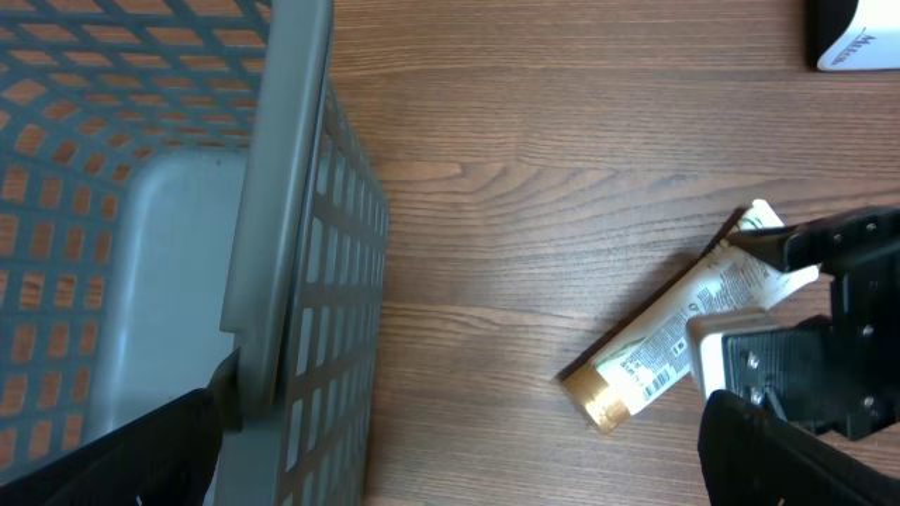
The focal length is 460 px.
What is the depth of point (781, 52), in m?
0.38
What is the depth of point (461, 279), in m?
0.38
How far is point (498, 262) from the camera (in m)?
0.38
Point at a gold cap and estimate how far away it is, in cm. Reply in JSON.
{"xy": [585, 385], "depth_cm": 32.4}
